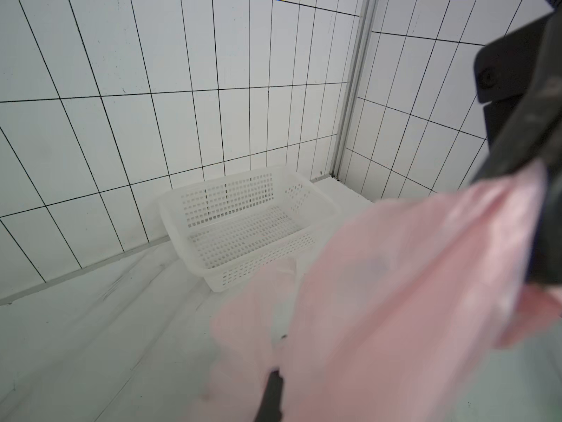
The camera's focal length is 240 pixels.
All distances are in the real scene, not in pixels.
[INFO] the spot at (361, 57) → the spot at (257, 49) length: 363 mm.
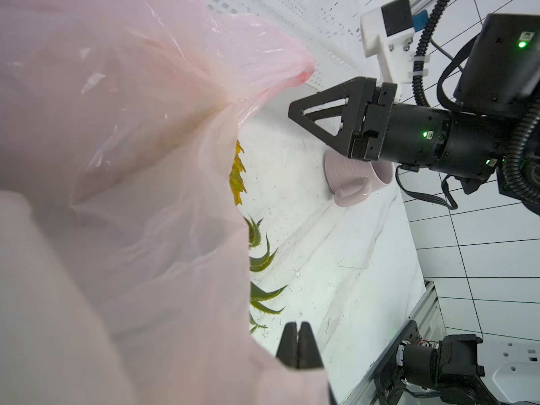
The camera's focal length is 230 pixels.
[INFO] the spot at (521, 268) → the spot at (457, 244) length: 128 mm.
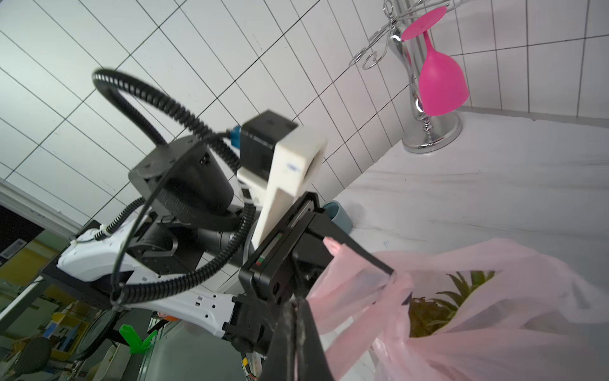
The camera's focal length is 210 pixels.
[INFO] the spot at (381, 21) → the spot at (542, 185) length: 522 mm.
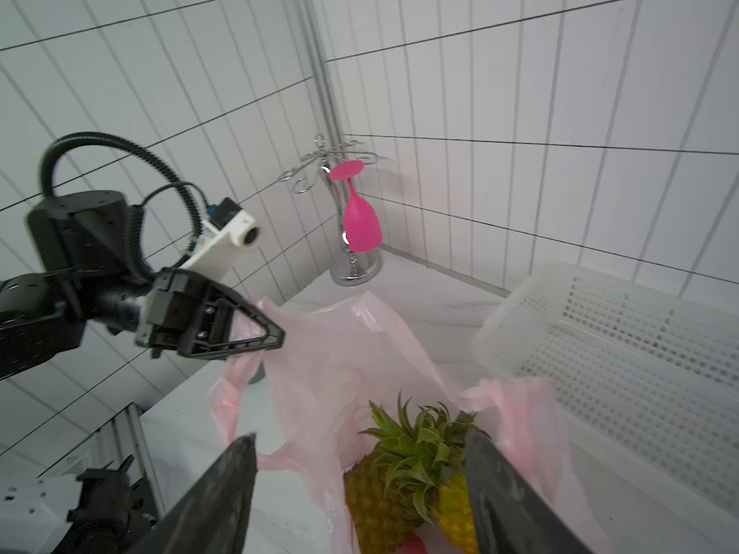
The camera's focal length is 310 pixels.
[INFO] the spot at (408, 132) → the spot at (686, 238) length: 495 mm.
